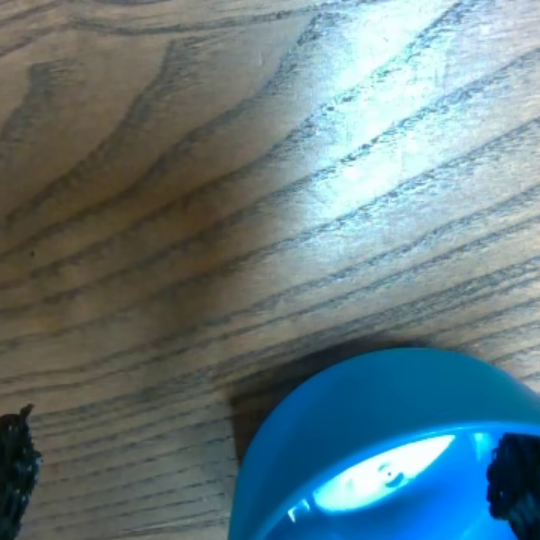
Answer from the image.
> Figure out if the end effector must move up or down in its own image frame to point at the blue bowl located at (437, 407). Answer in JSON.
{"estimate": "up"}
> How much distance separates the camera from the blue bowl? Use inches. Answer in JSON.
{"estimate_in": 3.4}
> Which way is the blue bowl from the fingertips, left or right, and how far? Use inches. Answer in JSON. Use signs: + is right.
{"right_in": 1.2}
